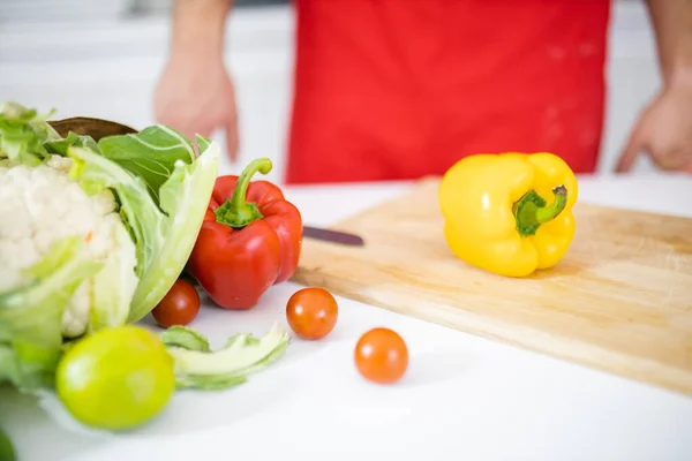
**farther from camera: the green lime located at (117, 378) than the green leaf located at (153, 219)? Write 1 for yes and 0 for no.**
0

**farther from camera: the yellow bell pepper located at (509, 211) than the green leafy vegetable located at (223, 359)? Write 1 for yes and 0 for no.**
1

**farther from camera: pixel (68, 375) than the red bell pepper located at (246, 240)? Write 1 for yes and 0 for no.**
0

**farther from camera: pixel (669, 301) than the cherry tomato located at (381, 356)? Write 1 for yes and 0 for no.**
1

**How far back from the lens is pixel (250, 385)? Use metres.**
0.59 m.

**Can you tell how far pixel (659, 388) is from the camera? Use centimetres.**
60 cm.

